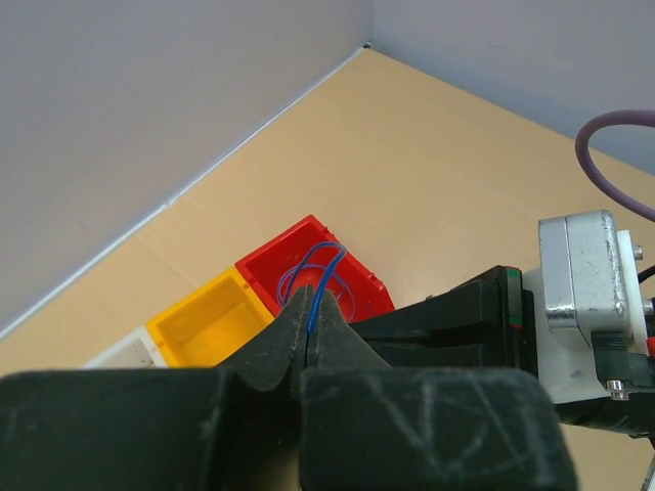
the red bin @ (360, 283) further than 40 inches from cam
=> Nope
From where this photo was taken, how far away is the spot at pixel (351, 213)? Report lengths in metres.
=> 0.620
